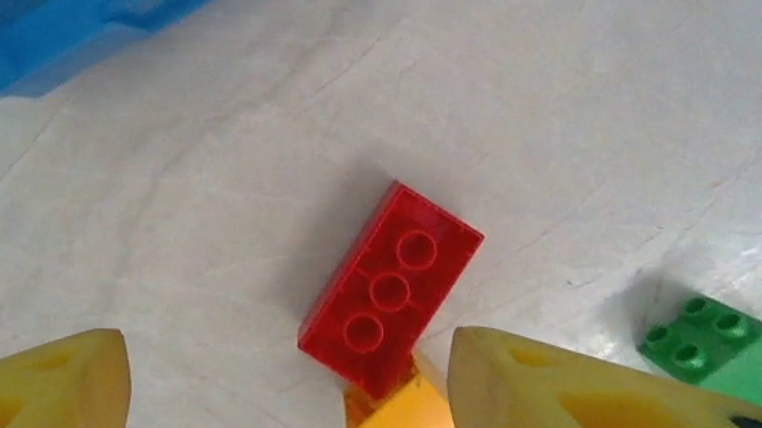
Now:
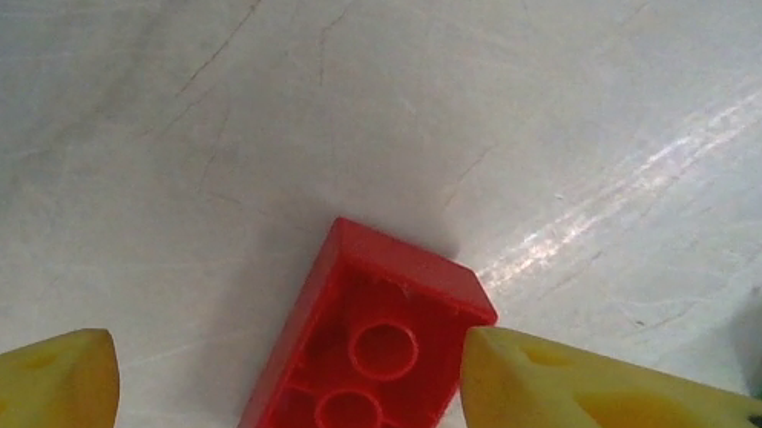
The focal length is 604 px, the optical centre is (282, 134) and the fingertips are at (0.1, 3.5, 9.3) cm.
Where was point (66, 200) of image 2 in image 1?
[230, 147]
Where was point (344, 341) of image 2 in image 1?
[393, 243]
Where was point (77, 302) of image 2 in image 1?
[219, 216]
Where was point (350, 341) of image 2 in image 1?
[397, 242]
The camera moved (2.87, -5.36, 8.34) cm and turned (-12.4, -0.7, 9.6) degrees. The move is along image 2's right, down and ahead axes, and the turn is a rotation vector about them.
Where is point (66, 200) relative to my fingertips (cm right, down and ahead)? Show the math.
Match in image 1: (230, 147)
Lens distortion: small
With the camera's turn undone = (230, 147) rotated by (12.4, 0.7, -9.6) degrees = (228, 24)
Disparity in y = 24 - 200 = -176 px
Pixels from centre = 24 - 134 = -110 px
Depth = (focal length * move down - pixels from centre * move ahead) / disparity = (604 * (-5.36) - (-110) * 8.34) / (-176) = (-3237.44 - (-917.4)) / (-176) = -2320.04 / (-176) = 13.2 cm
Right of the camera = (x - centre x) * depth / focal length = (66 - 282) * 13.2 / 604 = -4.7 cm
Down from the camera = (y - centre y) * depth / focal length = (200 - 134) * 13.2 / 604 = 1.4 cm
Offset = (right, down, depth) - fingertips = (-4.7, 1.4, 13.2) - (0.1, 3.5, 9.3) = (-4.8, -2.1, 3.9) cm
Would closing now pinch that exact spot? no
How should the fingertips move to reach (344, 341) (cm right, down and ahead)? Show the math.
Match in image 1: (393, 243)
Lens distortion: small
With the camera's turn undone = (393, 243) rotated by (12.4, 0.7, -9.6) degrees = (405, 91)
Disparity in y = 91 - 341 = -250 px
Pixels from centre = 91 - 134 = -43 px
Depth = (focal length * move down - pixels from centre * move ahead) / disparity = (604 * (-5.36) - (-43) * 8.34) / (-250) = (-3237.44 - (-358.62)) / (-250) = -2878.82 / (-250) = 11.5 cm
Right of the camera = (x - centre x) * depth / focal length = (344 - 282) * 11.5 / 604 = 1.2 cm
Down from the camera = (y - centre y) * depth / focal length = (341 - 134) * 11.5 / 604 = 3.9 cm
Offset = (right, down, depth) - fingertips = (1.2, 3.9, 11.5) - (0.1, 3.5, 9.3) = (1.1, 0.4, 2.2) cm
Would closing now pinch that exact spot? no
